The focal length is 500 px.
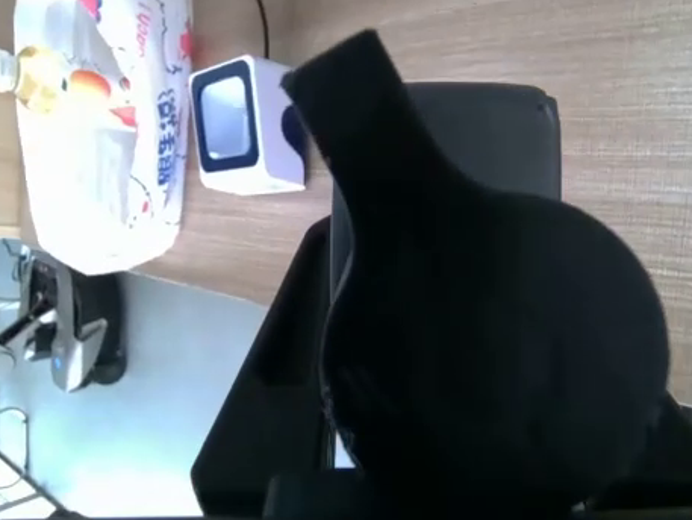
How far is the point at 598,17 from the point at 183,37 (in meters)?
0.42

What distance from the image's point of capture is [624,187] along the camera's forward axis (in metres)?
0.30

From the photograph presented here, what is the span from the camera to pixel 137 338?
2.04m

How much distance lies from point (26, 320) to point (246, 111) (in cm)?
195.5

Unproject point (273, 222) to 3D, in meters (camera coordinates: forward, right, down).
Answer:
(0.512, -0.073, -0.039)

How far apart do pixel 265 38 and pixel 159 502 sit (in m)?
1.89

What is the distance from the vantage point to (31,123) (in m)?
0.59

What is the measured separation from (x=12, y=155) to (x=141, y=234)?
530 mm

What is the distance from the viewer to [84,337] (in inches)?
75.82

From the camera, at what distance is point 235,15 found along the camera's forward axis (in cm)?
56.4

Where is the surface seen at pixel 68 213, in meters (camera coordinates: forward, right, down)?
(0.607, -0.329, -0.056)

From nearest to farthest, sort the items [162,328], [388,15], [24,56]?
[388,15]
[24,56]
[162,328]

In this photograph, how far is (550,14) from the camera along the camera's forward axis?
0.33 m

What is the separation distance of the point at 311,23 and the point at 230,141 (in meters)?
0.14

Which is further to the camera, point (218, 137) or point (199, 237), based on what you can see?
point (199, 237)

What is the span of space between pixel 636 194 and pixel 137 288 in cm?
203.4

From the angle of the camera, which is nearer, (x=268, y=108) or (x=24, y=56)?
(x=268, y=108)

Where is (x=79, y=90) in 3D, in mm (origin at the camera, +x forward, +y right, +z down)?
(529, -277, -177)

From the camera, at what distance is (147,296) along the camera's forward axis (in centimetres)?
199.6

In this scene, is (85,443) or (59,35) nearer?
(59,35)

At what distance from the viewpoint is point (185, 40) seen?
21.29 inches

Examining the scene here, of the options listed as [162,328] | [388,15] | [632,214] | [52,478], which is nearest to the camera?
[632,214]

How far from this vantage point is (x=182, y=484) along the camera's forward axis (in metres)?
1.80
